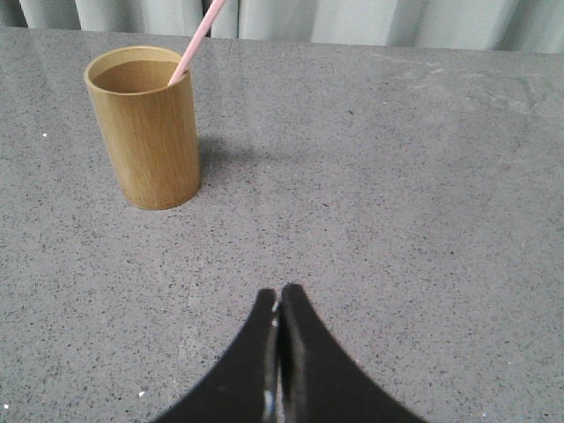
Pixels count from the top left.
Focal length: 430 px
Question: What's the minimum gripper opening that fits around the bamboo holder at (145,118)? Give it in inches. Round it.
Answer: Around 3 inches across.

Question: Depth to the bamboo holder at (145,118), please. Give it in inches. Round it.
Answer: I'd say 13 inches.

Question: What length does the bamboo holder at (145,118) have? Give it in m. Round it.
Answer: around 0.15 meters

